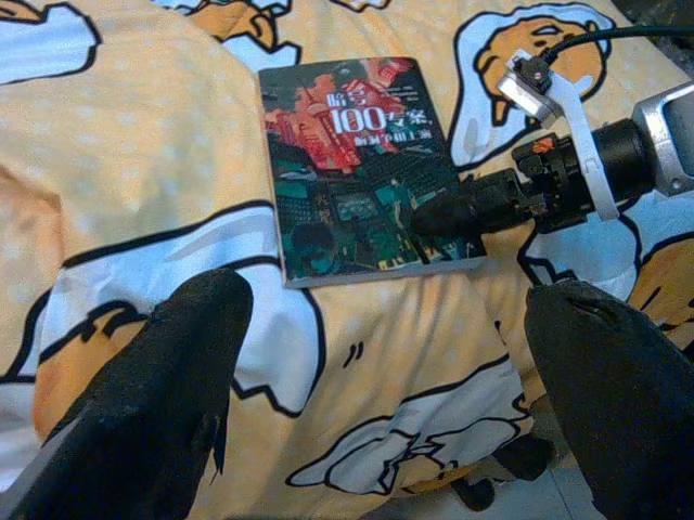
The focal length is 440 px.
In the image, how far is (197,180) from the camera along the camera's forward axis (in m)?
0.312

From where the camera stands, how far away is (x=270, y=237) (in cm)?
30.0

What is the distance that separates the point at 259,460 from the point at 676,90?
1.128 feet

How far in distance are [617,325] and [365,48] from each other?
38.9cm

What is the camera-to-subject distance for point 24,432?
0.955 ft

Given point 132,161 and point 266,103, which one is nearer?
point 132,161

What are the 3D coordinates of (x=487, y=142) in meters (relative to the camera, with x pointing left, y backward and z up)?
(-0.111, -0.354, 0.094)

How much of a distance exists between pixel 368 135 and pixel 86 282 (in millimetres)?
220

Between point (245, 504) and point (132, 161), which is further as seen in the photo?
point (245, 504)

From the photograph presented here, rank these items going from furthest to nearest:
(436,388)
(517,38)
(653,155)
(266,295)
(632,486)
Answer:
(517,38) > (436,388) > (266,295) > (653,155) > (632,486)

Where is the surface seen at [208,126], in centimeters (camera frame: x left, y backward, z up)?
(10.8, -33.4, 10.1)

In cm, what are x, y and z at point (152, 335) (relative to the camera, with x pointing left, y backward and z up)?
(3.2, -7.1, -1.3)

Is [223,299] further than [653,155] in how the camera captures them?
No

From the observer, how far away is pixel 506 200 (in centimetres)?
26.3

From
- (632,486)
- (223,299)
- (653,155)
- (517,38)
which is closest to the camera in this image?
(632,486)

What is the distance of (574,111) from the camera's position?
24.8 cm

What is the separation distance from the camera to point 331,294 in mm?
303

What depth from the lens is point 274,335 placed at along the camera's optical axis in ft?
0.933

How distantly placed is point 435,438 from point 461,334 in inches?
4.80

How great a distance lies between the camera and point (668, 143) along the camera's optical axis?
22.5 cm

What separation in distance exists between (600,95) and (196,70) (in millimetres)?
346

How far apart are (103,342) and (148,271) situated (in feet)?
0.158

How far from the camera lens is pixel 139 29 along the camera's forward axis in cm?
36.9
